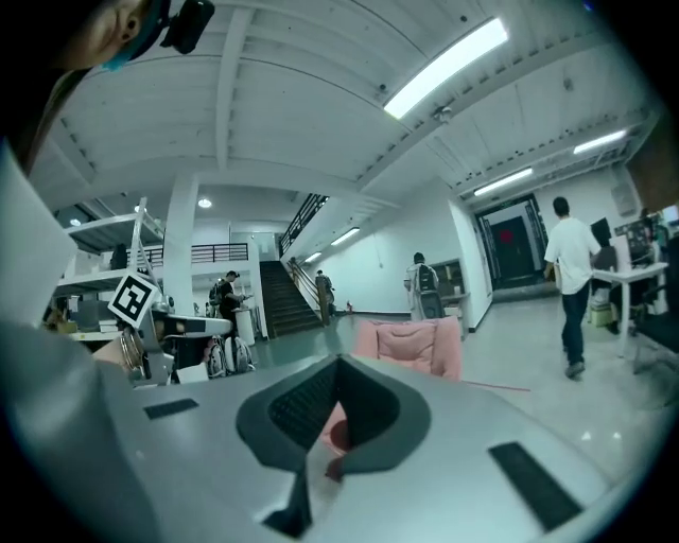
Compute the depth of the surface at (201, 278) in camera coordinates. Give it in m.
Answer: Roughly 4.63m
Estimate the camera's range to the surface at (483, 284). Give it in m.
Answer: Roughly 2.79m
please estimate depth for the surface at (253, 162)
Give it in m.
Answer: Roughly 1.64m
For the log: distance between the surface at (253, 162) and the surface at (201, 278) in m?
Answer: Roughly 5.12m
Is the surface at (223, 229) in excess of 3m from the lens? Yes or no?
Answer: Yes
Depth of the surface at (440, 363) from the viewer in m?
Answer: Roughly 0.64m
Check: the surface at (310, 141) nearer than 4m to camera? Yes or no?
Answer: Yes
